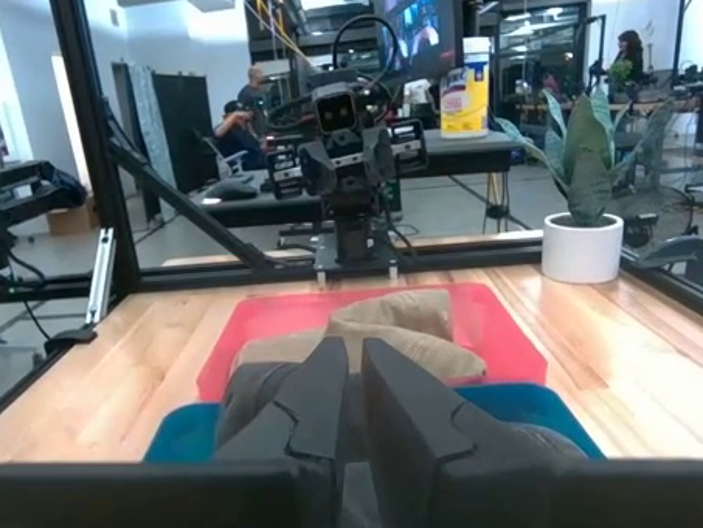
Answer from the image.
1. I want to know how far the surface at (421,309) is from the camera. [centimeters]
approximately 44.9 cm
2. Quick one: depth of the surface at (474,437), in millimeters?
approximately 66 mm
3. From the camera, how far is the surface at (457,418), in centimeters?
approximately 7.1 cm
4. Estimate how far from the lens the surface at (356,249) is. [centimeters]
approximately 76.8 cm
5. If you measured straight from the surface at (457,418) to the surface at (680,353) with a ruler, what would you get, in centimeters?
approximately 52.6 cm
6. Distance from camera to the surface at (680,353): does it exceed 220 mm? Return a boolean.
true
